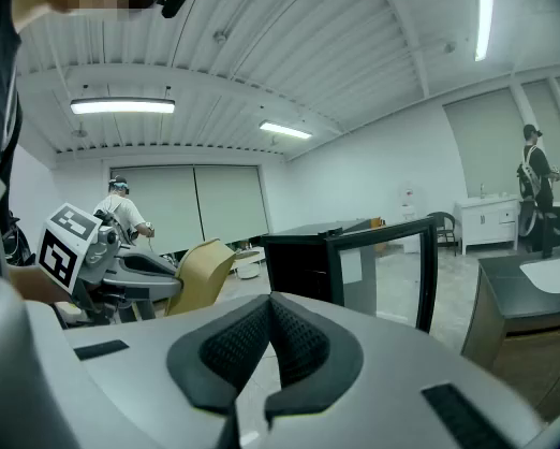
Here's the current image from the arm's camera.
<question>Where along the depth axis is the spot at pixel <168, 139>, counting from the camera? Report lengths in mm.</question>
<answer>2587</answer>
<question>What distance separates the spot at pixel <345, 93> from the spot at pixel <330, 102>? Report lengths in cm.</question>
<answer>31.7</answer>
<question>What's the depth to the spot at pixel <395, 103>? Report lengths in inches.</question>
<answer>92.3</answer>
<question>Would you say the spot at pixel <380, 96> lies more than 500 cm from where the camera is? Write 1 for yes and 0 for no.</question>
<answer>0</answer>
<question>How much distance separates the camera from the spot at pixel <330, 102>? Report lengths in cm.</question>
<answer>244.2</answer>
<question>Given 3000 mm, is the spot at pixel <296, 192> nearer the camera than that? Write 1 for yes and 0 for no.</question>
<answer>0</answer>
